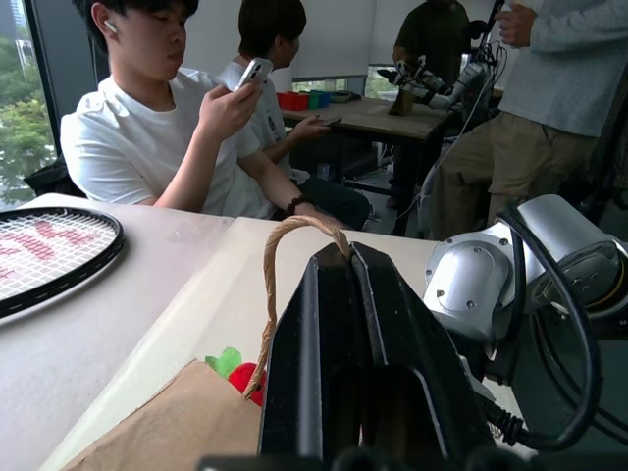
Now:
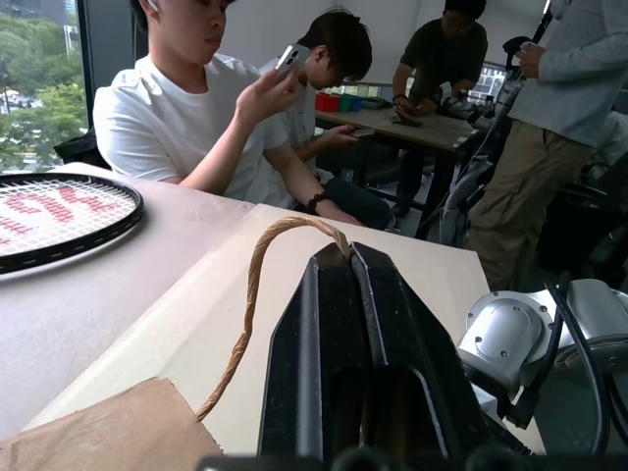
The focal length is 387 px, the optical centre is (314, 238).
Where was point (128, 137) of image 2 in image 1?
[99, 163]
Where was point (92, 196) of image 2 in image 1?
[70, 229]
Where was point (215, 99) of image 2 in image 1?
[183, 114]
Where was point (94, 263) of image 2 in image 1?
[81, 299]
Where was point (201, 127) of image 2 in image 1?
[172, 144]
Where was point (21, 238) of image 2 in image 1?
[3, 283]
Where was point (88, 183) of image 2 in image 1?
[64, 214]
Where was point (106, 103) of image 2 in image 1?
[73, 130]
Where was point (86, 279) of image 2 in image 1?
[75, 316]
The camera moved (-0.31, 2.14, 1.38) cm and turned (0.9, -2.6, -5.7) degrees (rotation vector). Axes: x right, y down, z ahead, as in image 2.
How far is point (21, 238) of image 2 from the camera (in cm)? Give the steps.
In image 1: (3, 283)
Lens distortion: too large to triangulate
Depth ≈ 40.3 cm
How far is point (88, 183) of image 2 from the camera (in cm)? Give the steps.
In image 1: (64, 214)
Lens distortion: small
Corrected for the turn = (64, 214) rotated by (-0.9, 2.6, 5.7) degrees = (92, 198)
Shift in y = 198 - 183 = 15 px
Pixels from centre = 198 - 238 = -40 px
Depth = (focal length × move down - pixels from centre × move ahead) / shift = (387 × 2.14 - (-40) × 1.38) / 15 = (828.18 - (-55.2)) / 15 = 883.38 / 15 = 58.9 cm
